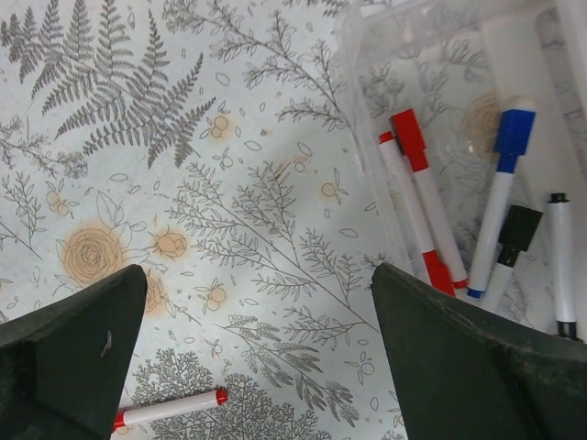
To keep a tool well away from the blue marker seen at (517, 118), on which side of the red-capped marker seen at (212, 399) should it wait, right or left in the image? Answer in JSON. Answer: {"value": "left"}
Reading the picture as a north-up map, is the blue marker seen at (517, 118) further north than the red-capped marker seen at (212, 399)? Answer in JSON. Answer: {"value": "yes"}
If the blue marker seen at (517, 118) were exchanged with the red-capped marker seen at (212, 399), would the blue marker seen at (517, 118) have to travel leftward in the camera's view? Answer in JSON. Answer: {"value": "yes"}
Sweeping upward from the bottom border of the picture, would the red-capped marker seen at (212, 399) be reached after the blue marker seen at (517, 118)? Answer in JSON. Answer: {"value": "no"}
